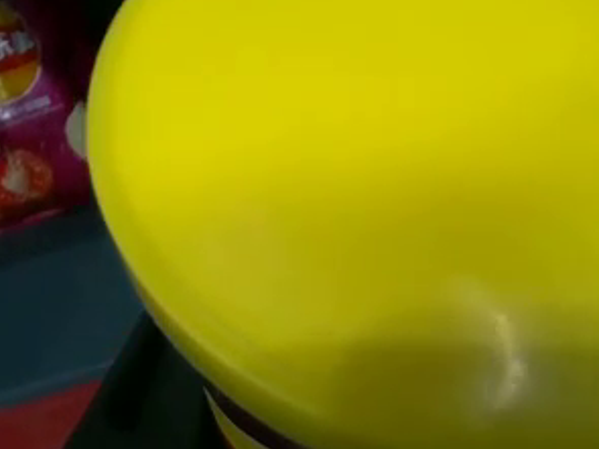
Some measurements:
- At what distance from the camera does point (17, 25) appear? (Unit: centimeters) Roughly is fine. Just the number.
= 50
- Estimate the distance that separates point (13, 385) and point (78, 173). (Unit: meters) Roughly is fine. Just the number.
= 0.17
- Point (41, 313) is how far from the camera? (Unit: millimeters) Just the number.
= 457
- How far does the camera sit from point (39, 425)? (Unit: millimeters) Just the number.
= 396
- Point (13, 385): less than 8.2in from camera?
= no
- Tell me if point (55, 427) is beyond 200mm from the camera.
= yes
